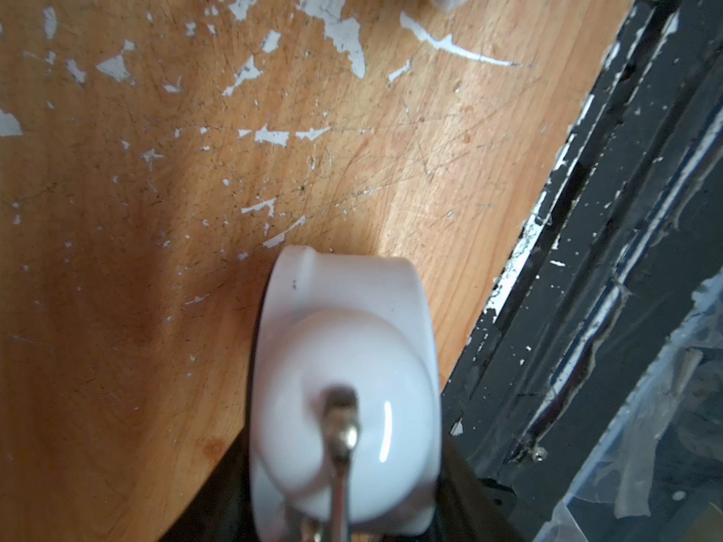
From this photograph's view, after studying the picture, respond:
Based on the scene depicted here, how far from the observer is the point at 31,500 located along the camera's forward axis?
164 millimetres

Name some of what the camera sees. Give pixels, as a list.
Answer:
- white twin-bell clock [342,328]

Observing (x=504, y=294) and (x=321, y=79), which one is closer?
(x=321, y=79)

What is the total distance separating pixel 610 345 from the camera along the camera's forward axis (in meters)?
0.186

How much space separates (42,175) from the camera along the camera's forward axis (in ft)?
0.376

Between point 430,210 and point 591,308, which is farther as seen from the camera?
point 591,308

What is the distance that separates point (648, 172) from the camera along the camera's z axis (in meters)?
0.156

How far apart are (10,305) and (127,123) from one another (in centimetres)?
9.9

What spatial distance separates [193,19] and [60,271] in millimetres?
117

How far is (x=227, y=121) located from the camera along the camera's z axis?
0.119 meters

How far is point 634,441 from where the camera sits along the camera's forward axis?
0.707 feet

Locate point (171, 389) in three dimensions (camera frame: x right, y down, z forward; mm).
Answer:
(-100, 58, 155)

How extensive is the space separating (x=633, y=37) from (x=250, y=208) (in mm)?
178

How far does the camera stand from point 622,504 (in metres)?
0.235

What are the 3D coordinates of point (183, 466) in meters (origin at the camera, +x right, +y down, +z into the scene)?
(-0.103, 0.106, 0.172)

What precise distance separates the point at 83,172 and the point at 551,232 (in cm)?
21.5

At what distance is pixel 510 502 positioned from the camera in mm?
215

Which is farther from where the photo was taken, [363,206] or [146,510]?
[146,510]
